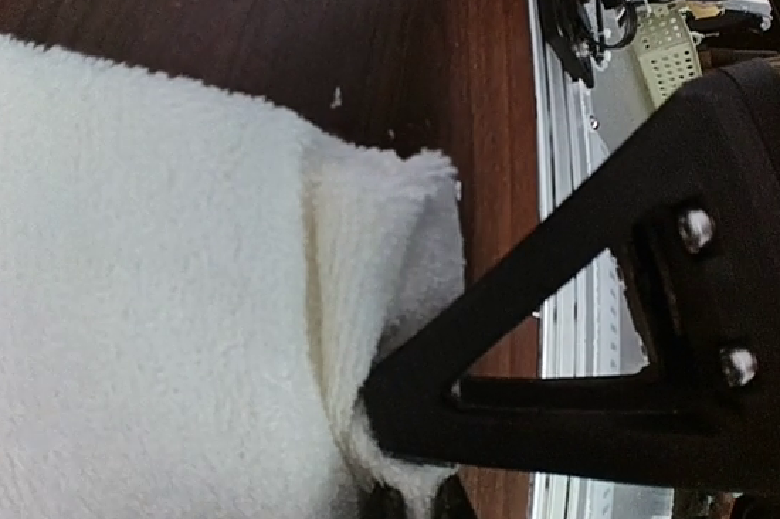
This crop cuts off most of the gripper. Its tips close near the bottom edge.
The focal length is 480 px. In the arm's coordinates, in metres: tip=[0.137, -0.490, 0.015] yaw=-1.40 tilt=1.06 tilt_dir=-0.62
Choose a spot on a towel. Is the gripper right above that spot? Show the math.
Towel: pixel (183, 271)
Spot straight below the gripper: (377, 488)
Offset right in the picture ≈ -0.052 m
Offset up in the picture ≈ 0.041 m
Picture right, in the arm's axes = (cos(yaw), sin(yaw)) = (cos(-1.40), sin(-1.40)) = (0.170, -0.985)
Picture up, in the arm's axes = (-sin(yaw), cos(yaw)) = (0.985, 0.170)
Move = offset right * picture right + offset up * picture up = -0.052 * (0.170, -0.985) + 0.041 * (0.985, 0.170) = (0.032, 0.058) m
Target = tip + move = (0.137, -0.490) + (0.032, 0.058) = (0.169, -0.432) m
Distance to move = sqrt(0.032^2 + 0.058^2) = 0.066 m
Lined up (within 0.02 m)? 0.066 >= 0.02, so no
